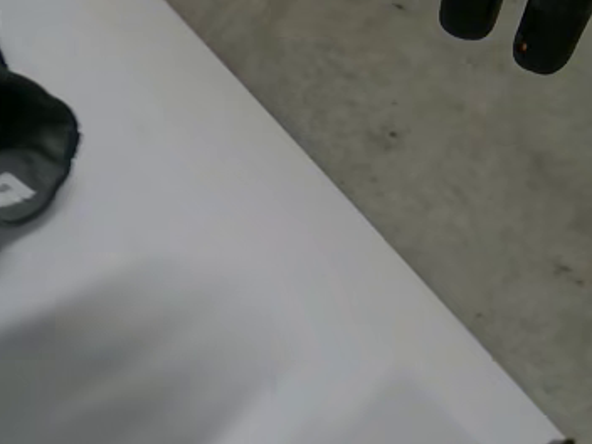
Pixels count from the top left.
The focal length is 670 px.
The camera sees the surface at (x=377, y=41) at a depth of 0.639 m.
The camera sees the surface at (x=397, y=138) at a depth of 0.651 m.
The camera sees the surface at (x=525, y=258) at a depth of 0.629 m.
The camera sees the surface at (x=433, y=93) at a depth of 0.631 m.
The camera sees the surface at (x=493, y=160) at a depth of 0.623 m.
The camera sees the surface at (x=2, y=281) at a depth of 0.274 m.
